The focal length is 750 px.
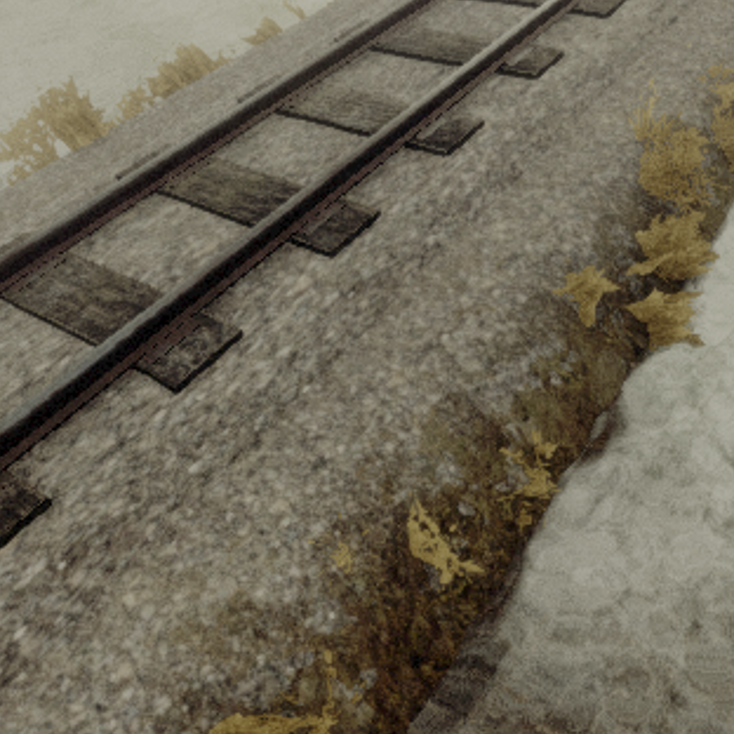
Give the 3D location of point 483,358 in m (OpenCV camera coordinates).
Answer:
(0.75, -0.06, 4.67)

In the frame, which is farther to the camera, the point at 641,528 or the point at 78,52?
the point at 78,52

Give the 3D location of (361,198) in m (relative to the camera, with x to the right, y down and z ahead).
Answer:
(-0.01, -1.31, 5.85)

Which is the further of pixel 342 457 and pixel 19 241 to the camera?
pixel 19 241

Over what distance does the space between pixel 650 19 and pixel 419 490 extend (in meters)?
5.71

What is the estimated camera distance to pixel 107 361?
496 centimetres

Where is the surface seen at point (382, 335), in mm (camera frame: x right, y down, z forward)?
(129, -218, 4967)

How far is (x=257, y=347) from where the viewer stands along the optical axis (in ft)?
16.3

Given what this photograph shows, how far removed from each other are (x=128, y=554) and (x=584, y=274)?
3090 millimetres

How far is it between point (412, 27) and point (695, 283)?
170 inches

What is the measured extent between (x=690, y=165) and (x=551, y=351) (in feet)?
5.97

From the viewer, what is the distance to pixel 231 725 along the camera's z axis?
11.6 feet

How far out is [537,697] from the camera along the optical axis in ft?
12.5

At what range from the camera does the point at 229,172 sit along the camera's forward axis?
6.44 m

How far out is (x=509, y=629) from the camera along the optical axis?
4099 mm

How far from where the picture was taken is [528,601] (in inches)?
164

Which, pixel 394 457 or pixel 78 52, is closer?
pixel 394 457

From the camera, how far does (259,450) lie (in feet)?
15.0

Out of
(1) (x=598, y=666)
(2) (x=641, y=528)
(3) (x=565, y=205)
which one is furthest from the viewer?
(3) (x=565, y=205)

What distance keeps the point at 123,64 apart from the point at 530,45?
21.8 ft

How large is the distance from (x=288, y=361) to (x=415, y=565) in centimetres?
155

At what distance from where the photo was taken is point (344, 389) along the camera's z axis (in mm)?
4721

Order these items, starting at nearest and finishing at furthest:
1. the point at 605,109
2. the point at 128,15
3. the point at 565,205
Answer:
the point at 565,205
the point at 605,109
the point at 128,15
